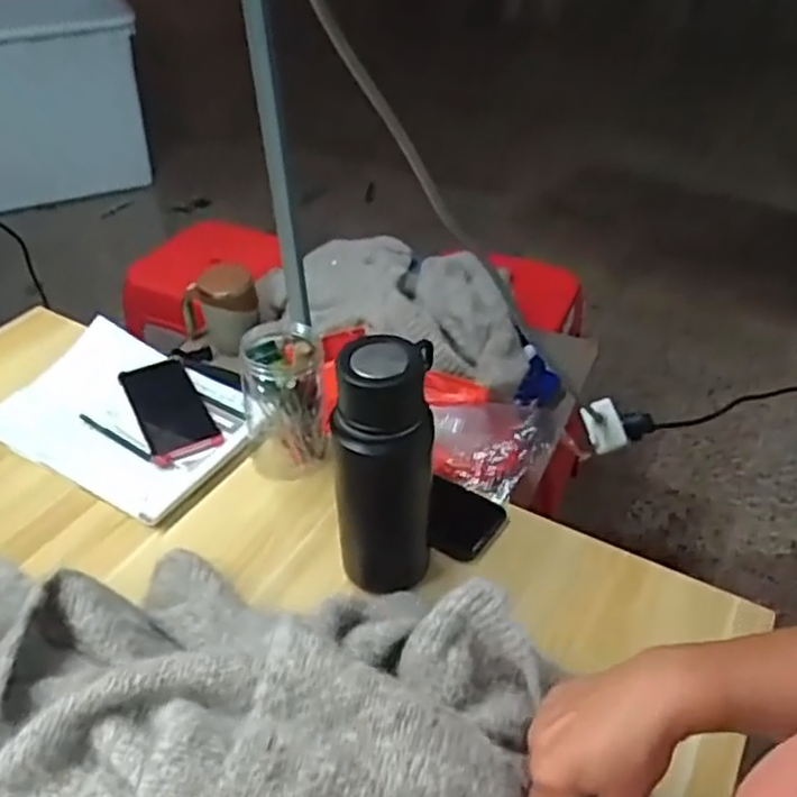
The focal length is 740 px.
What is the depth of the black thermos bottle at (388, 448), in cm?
63.6
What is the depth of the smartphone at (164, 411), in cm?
86.4
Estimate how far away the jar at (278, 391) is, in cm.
77.2
